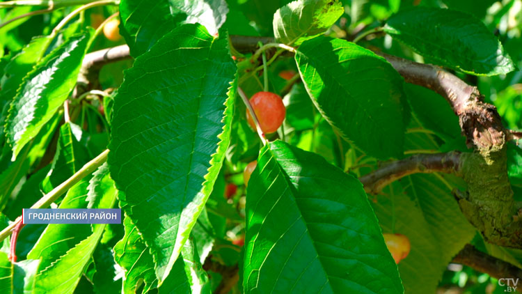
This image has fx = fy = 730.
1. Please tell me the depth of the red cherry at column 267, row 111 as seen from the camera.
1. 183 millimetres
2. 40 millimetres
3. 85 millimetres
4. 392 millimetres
4
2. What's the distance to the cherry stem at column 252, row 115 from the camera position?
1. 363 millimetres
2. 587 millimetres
1
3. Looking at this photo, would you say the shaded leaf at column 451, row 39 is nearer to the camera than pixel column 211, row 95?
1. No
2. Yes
1
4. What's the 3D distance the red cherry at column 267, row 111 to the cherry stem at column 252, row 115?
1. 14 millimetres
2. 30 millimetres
2
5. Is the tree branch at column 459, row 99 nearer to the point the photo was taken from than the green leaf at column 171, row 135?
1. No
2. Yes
1
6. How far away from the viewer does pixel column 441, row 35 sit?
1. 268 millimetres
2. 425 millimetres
2
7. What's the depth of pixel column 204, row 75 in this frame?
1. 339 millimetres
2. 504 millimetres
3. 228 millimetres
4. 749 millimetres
1
